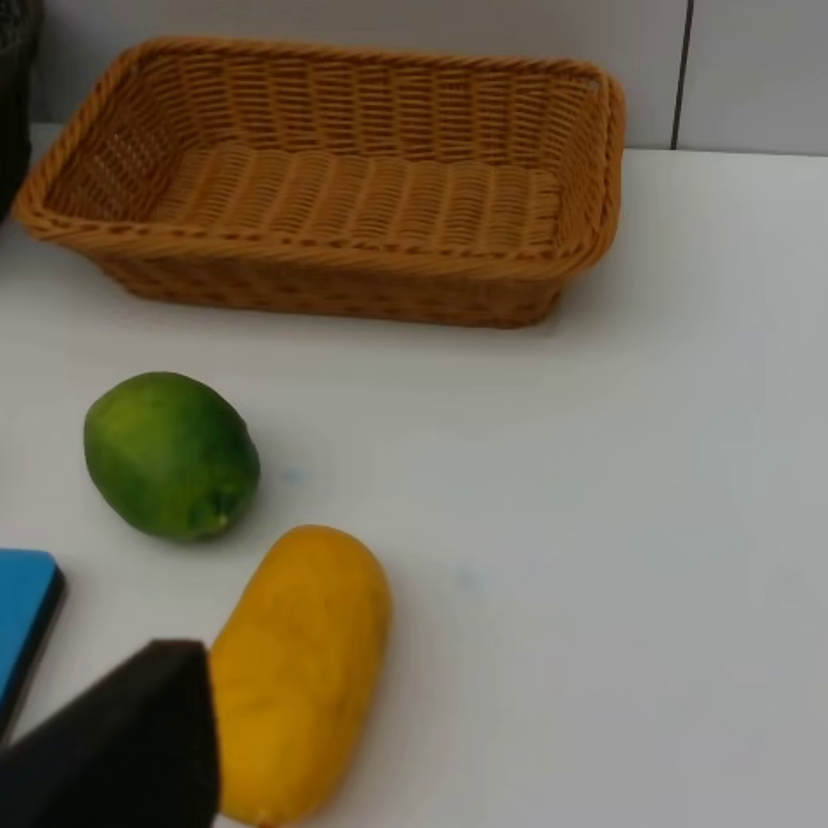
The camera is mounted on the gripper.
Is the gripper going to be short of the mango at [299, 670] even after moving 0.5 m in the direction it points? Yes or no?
no

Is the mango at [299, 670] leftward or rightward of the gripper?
left

